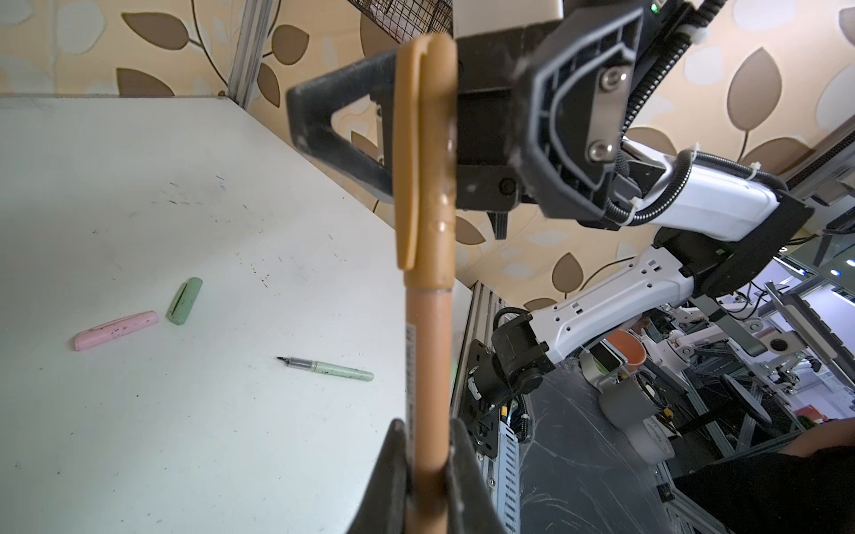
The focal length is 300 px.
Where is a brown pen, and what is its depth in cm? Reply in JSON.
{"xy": [420, 212], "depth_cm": 6.3}
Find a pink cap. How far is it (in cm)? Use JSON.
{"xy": [111, 330], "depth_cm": 27.7}
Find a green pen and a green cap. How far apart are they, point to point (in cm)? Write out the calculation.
Green pen: at (313, 366), depth ≈ 36.8 cm
Green cap: at (179, 310), depth ≈ 32.2 cm
Gap across the image ≈ 14.6 cm
Depth gap = 36.8 - 32.2 = 4.6 cm
Distance = sqrt(gap across the image^2 + depth gap^2) = sqrt(14.6^2 + 4.6^2) = 15.3 cm
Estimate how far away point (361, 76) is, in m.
0.100
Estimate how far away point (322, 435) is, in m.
0.330
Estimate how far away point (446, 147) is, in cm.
6.5
